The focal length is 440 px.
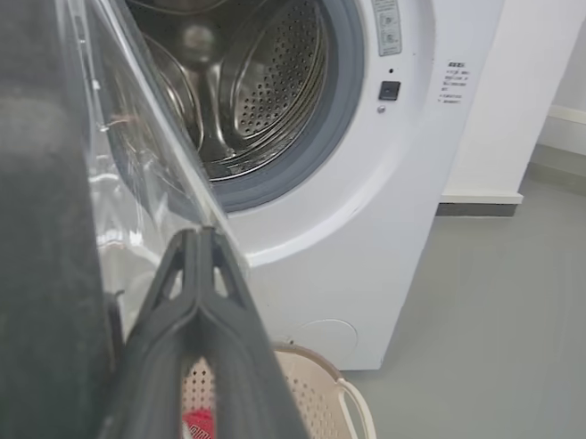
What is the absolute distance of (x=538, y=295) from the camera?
1.090 metres

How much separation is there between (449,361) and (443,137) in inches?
18.59

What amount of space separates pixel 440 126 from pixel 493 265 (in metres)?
0.722

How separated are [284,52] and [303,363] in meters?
0.579

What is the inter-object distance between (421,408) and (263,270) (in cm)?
36.7

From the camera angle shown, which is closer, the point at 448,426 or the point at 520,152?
the point at 448,426

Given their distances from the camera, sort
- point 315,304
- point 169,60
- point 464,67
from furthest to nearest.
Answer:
1. point 169,60
2. point 315,304
3. point 464,67

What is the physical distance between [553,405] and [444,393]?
0.179m

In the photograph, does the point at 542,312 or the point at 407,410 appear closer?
the point at 407,410

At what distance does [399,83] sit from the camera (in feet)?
1.771

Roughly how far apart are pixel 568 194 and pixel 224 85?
132.8 cm

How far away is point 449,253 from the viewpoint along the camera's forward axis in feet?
3.929

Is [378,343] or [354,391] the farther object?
[378,343]

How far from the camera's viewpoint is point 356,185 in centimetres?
59.5

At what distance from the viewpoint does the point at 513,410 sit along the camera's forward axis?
2.577 feet

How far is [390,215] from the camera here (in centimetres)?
61.0

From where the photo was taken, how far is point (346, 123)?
1.803 feet

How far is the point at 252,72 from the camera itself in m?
0.867

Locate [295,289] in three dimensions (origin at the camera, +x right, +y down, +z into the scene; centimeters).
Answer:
(0.0, 10.1, 64.2)

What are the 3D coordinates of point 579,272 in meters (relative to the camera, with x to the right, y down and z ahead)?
(0.685, 0.128, 1.200)

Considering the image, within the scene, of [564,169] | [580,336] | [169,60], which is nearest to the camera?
[169,60]

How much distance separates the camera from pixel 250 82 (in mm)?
875

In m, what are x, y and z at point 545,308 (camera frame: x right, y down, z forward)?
(0.530, 0.191, 1.046)
